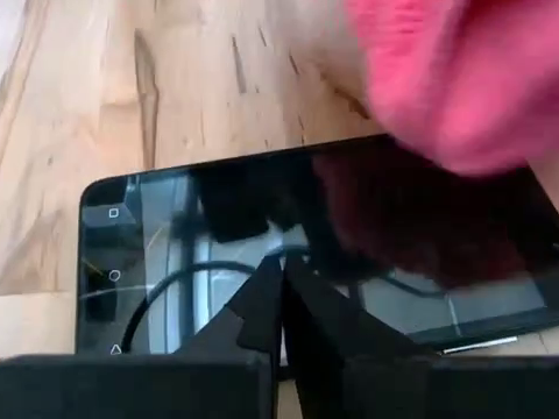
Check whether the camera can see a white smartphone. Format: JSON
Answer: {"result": false}
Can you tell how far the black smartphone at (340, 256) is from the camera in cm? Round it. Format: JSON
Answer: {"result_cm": 10}
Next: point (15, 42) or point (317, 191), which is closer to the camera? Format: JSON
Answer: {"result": "point (317, 191)"}
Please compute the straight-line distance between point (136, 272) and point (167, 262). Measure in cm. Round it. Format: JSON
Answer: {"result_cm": 1}
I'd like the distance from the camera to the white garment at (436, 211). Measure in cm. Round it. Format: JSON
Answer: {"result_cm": null}
